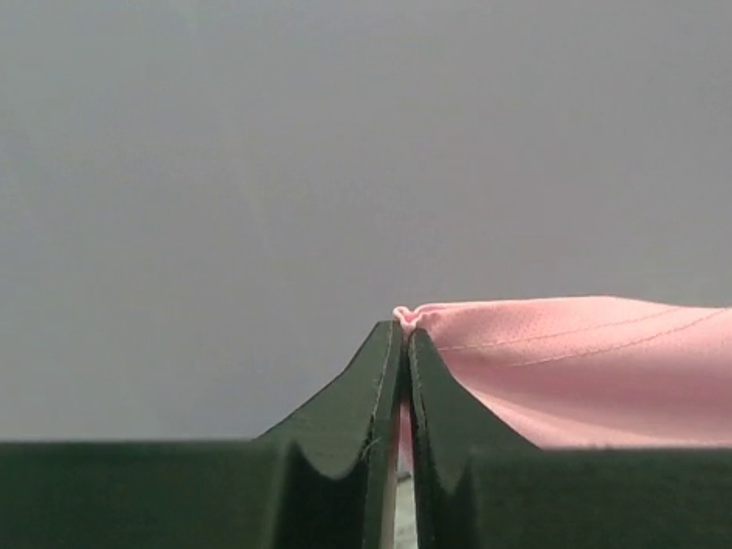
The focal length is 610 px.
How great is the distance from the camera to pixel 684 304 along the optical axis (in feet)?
2.801

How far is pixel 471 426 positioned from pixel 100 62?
54.3 centimetres

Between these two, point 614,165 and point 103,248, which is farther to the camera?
point 614,165

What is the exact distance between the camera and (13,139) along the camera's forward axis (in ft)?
1.749

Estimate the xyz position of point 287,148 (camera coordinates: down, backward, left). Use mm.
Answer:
(-124, -604, 76)

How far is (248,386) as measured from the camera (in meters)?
0.704

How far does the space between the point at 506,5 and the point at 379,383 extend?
0.597 metres

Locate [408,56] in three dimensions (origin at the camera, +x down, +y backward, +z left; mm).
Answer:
(-216, -600, -43)

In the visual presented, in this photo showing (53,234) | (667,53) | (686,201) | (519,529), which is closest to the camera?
(519,529)

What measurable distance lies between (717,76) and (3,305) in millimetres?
820

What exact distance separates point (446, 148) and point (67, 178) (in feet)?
1.204

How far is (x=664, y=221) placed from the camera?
2.566 feet

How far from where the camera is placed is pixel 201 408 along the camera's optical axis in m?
0.697

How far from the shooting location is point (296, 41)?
565mm

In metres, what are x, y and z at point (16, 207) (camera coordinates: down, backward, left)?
(-0.059, -0.556, 0.308)

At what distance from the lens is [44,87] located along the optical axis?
0.524m

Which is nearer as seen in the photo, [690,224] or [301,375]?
[301,375]

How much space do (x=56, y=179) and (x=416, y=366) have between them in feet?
1.756

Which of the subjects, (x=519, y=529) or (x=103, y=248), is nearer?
(x=519, y=529)

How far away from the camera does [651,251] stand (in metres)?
0.797

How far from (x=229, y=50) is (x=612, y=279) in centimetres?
55.4

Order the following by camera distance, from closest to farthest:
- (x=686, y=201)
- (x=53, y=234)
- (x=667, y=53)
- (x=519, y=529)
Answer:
(x=519, y=529) < (x=53, y=234) < (x=667, y=53) < (x=686, y=201)

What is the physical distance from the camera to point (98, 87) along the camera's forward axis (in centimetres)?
53.6
